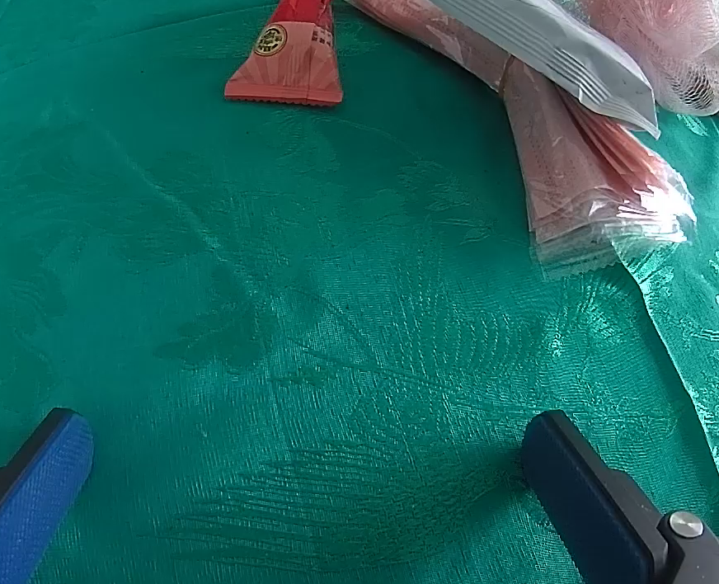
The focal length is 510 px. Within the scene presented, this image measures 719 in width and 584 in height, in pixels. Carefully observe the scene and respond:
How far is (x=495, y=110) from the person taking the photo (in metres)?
0.191

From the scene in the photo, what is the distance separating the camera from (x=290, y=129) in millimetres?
173

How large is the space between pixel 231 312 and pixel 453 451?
0.221 ft

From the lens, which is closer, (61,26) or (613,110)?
(613,110)

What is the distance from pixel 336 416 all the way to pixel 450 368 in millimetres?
32

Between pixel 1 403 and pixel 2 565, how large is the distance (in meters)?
0.062

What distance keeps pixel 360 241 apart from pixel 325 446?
6.1 centimetres

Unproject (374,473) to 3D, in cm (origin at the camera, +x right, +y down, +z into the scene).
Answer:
(0.4, 4.2, 11.2)

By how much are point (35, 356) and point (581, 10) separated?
9.69 inches

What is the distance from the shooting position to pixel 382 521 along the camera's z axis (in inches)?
4.18

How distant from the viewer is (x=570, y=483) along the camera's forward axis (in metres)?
0.091

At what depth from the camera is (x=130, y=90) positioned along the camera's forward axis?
0.598ft

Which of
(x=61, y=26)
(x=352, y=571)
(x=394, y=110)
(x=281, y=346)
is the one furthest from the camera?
(x=61, y=26)

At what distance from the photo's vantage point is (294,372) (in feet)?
0.407

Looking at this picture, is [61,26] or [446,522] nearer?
[446,522]

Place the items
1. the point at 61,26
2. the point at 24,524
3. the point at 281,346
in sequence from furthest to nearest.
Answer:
the point at 61,26 → the point at 281,346 → the point at 24,524

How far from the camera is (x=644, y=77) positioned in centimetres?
13.0

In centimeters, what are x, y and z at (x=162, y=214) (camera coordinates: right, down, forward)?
(-6.1, -2.4, 14.8)

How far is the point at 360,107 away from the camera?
18.3 centimetres

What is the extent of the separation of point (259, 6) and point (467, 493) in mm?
238

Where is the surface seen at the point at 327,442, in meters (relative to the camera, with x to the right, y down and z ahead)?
(-0.007, 0.035, 0.116)

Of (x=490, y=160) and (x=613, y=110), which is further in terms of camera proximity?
(x=490, y=160)

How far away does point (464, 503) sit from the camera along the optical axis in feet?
0.360
